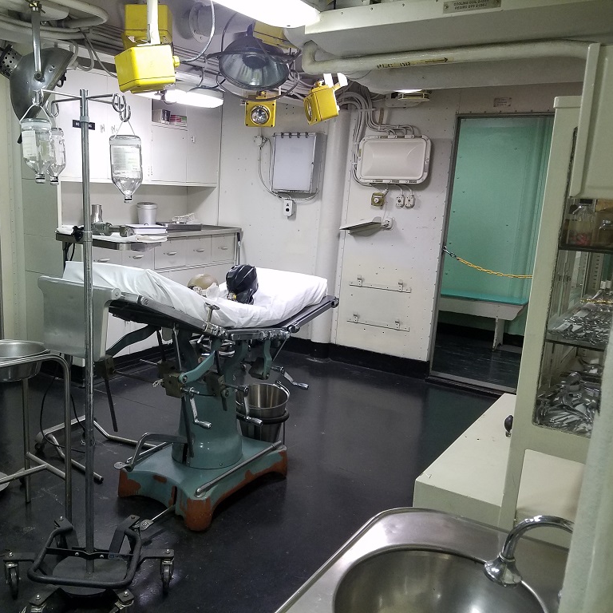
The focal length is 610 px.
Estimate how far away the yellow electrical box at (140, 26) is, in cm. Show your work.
Endpoints: (123, 27), (172, 27)
Physical span ≈ 19.5 cm
Span in the image = 172 - 123 = 49 px
Depth = focal length · physical span / span in the image = 610 · 19.5 / 49 = 242.8 cm
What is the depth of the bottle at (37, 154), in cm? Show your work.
Endpoints: (38, 118), (38, 182)
Physical span ≈ 18.5 cm
Span in the image = 182 - 118 = 64 px
Depth = focal length · physical span / span in the image = 610 · 18.5 / 64 = 176.3 cm
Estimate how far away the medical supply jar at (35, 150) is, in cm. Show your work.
Endpoints: (38, 118), (38, 182)
Physical span ≈ 18.5 cm
Span in the image = 182 - 118 = 64 px
Depth = focal length · physical span / span in the image = 610 · 18.5 / 64 = 176.3 cm
